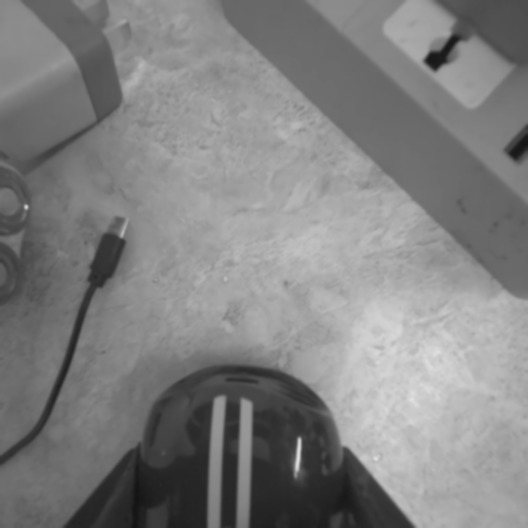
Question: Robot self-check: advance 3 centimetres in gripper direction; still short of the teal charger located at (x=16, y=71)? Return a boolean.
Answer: True

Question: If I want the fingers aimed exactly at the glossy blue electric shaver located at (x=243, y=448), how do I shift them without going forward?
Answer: You'd go 0.0 centimetres right and 2.5 centimetres up.

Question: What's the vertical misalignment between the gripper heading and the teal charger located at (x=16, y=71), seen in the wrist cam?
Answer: I'd say 10.0 centimetres up.

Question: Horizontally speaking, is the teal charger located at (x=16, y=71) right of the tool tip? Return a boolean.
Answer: False

